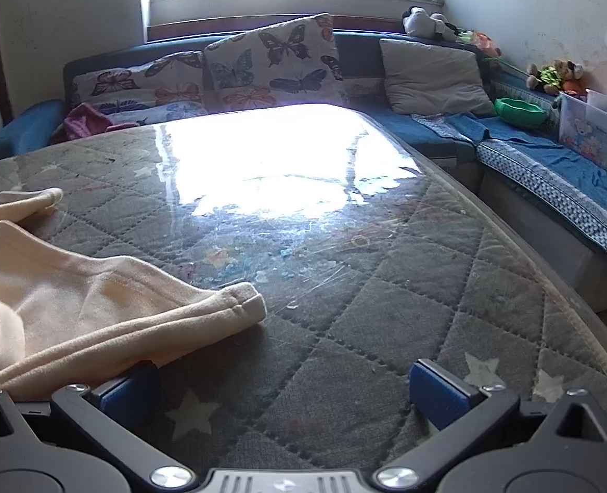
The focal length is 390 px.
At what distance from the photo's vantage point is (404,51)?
5.637 ft

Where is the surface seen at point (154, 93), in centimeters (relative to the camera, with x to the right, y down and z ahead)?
(-61.8, -65.5, 145.7)

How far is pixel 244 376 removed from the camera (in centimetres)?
15.1

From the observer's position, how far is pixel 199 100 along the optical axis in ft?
5.024

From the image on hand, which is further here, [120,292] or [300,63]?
[300,63]

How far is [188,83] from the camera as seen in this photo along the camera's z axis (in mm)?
1509

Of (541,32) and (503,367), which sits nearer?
(503,367)

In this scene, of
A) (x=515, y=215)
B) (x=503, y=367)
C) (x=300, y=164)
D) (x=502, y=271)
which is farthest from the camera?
(x=515, y=215)

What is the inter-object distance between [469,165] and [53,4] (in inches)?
79.93

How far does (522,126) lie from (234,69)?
4.404 feet

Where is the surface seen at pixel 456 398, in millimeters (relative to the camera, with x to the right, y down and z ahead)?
(43, 41, 96)

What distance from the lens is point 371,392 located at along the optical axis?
5.77 inches

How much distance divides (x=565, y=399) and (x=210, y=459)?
114 mm

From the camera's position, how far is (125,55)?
1.425 meters

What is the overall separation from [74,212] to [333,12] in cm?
251.5

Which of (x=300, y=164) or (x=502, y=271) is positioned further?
(x=300, y=164)

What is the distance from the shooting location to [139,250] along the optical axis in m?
0.222

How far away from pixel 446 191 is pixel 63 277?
0.284 m

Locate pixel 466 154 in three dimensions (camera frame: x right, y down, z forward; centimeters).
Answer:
(65.2, -37.4, 142.2)

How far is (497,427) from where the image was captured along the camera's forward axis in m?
0.070

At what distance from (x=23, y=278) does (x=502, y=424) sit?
22.6cm

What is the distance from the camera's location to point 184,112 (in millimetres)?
1415

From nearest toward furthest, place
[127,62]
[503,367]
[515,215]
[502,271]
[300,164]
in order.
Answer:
[503,367], [502,271], [300,164], [515,215], [127,62]
